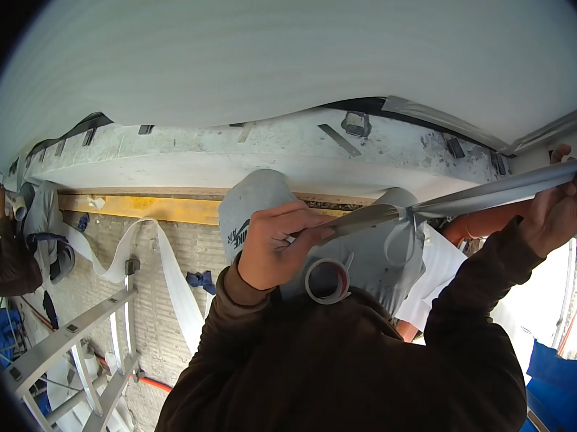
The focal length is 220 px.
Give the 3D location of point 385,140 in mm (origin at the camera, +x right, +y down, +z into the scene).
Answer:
(201, -163, 418)

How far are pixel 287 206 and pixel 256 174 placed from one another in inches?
10.94

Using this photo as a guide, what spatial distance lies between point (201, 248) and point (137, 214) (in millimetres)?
349

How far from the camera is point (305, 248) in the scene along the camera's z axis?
0.240 m

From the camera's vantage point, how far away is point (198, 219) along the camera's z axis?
77.5 centimetres

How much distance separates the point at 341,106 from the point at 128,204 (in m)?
0.935

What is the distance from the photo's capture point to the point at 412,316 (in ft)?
2.410

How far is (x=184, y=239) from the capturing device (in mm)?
781

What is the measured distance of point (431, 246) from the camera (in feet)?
2.209

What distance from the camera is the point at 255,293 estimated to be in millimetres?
253

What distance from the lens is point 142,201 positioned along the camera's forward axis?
789mm

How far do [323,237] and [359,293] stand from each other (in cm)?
26.1

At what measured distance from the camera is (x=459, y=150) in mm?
393

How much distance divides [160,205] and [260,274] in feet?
2.343

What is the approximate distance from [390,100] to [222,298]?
43.5 cm

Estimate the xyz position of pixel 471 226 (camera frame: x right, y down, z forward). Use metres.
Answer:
(0.705, 0.033, 0.640)

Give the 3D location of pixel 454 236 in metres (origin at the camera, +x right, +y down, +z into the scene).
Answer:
(0.687, 0.082, 0.728)

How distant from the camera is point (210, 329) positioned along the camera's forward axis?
0.946 ft
